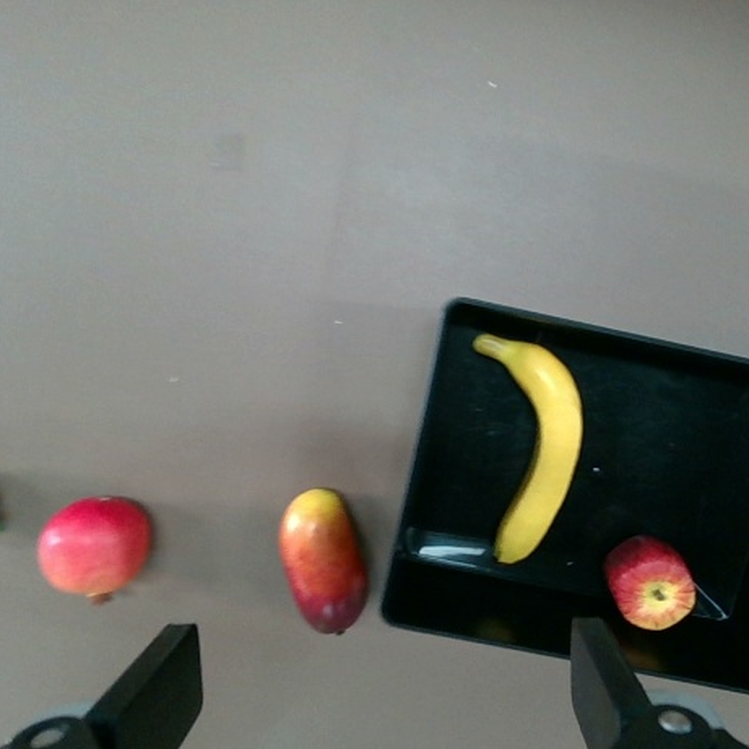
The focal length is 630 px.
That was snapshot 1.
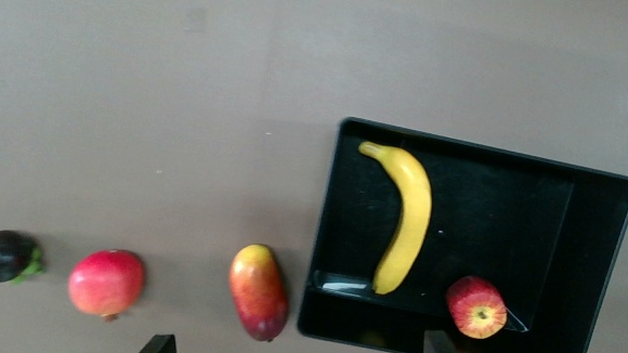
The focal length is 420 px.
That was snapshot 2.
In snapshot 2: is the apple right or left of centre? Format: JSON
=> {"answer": "right"}
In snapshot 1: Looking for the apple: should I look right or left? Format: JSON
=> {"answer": "right"}
